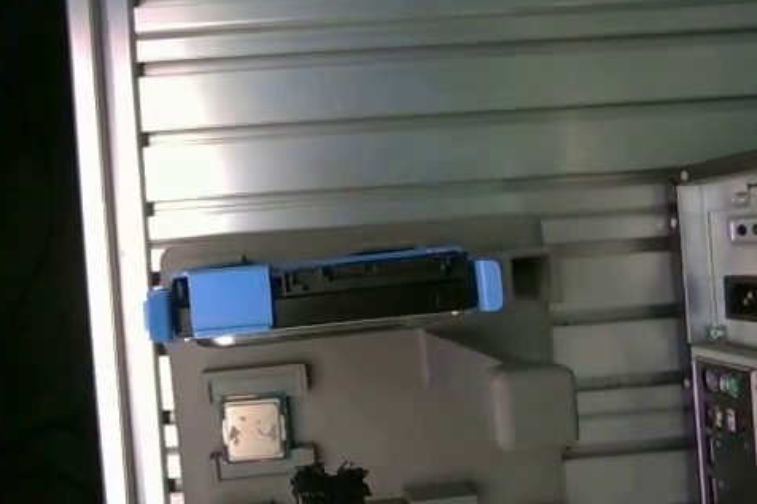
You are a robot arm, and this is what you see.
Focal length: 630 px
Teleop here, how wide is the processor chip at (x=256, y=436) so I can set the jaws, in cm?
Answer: 3.4 cm
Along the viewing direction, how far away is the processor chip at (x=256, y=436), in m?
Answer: 0.338 m
